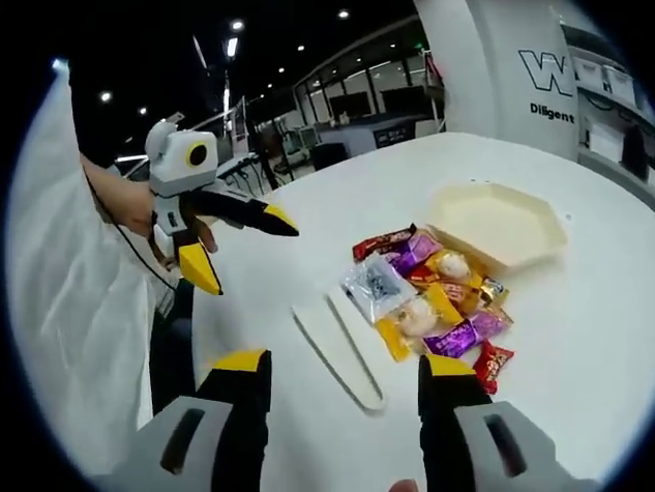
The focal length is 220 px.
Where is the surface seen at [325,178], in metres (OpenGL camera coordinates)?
(-0.008, 0.201, -0.631)

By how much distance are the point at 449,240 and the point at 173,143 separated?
31.9cm

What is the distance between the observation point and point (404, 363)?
0.516ft

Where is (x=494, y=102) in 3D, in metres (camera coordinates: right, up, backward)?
(1.640, 1.503, -1.354)

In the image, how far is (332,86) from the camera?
388.0cm

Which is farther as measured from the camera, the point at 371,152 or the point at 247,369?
the point at 371,152

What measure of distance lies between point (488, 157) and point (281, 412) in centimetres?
75.6

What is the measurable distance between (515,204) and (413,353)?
307mm

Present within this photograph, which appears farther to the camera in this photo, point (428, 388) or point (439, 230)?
point (439, 230)

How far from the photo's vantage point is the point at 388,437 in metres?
0.109

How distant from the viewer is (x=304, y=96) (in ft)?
14.465

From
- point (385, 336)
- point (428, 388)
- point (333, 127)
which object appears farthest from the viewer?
point (333, 127)

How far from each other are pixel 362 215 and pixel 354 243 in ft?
0.270

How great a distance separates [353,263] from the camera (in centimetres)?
28.4

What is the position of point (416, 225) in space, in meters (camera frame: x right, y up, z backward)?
(0.135, 0.032, -0.313)

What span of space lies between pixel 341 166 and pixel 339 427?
2.337ft

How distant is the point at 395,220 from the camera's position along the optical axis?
340 millimetres

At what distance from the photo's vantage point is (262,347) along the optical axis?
0.212 m

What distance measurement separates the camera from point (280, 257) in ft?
1.144

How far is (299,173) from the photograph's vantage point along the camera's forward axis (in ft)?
12.145

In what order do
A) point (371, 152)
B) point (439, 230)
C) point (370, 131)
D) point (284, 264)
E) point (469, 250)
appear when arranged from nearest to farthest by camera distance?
point (469, 250), point (439, 230), point (284, 264), point (371, 152), point (370, 131)

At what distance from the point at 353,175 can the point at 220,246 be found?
39.4cm

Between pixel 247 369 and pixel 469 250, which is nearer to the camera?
pixel 247 369
